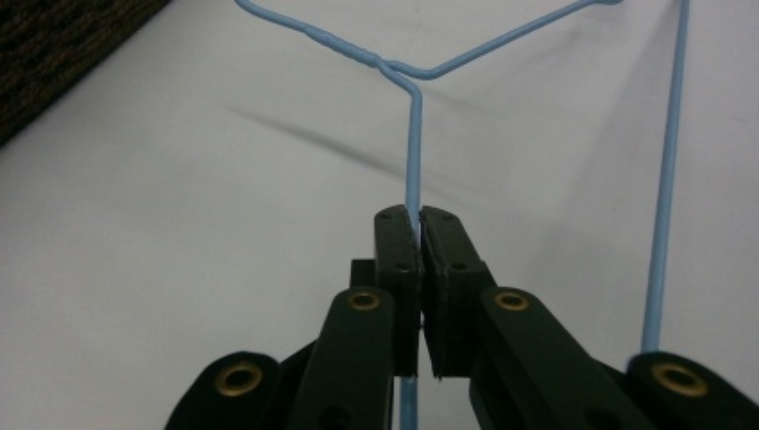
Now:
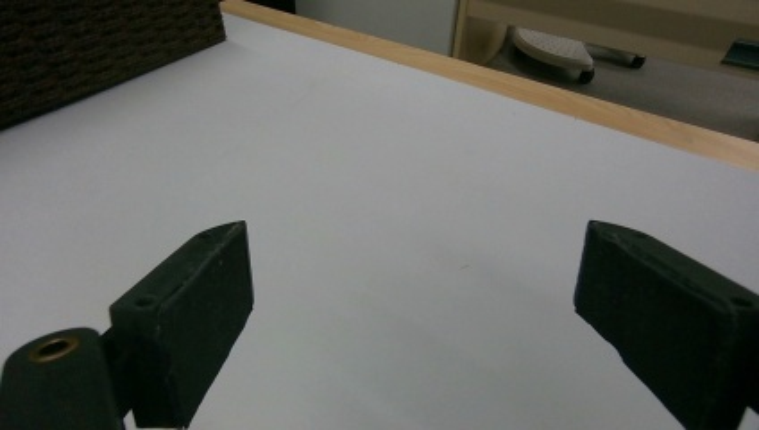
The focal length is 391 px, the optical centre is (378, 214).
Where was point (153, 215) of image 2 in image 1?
[261, 325]
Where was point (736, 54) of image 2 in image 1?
out of view
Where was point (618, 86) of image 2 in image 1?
out of view
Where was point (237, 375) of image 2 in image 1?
out of view
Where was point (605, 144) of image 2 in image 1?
out of view
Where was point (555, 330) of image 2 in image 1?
out of view
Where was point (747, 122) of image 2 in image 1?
out of view
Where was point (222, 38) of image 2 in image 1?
out of view
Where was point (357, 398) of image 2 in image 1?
out of view
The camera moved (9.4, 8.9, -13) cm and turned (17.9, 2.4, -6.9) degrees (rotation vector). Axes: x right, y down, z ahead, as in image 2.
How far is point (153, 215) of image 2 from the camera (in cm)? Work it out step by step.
In image 1: (261, 325)
Lens distortion: small
With the camera's turn undone = (261, 325) rotated by (-17.9, -2.4, 6.9) degrees = (201, 458)
Disparity in y = 458 - 215 = 243 px
Pixels from centre = 458 - 214 = 244 px
Depth = (focal length * move down - pixels from centre * move ahead) / disparity = (391 * 8.9 - 244 * (-13)) / 243 = (3479.9 - (-3172)) / 243 = 6651.9 / 243 = 27.4 cm
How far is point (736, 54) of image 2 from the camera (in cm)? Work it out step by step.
In image 1: out of view, so can't triangulate
Depth by eye: about 103.1 cm
